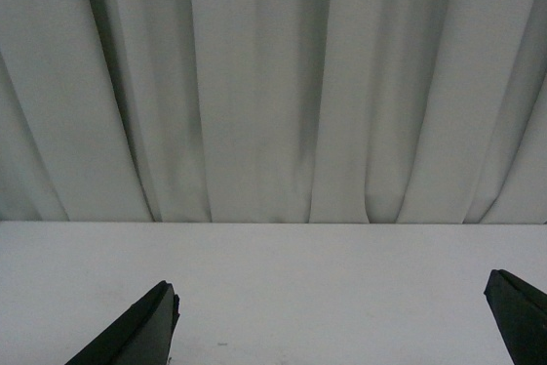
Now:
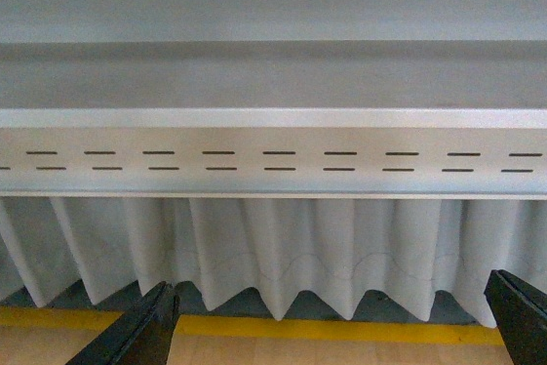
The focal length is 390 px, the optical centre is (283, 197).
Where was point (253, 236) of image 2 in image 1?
hidden
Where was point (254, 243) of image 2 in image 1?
hidden
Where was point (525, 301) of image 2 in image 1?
on the gripper
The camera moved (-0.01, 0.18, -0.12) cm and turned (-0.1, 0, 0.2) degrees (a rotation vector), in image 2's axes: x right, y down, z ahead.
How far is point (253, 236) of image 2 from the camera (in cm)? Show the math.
Match in image 1: hidden, so can't triangulate
Depth by eye: about 74.8 cm
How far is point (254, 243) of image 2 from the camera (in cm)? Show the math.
Match in image 1: hidden, so can't triangulate
Depth by eye: about 74.3 cm
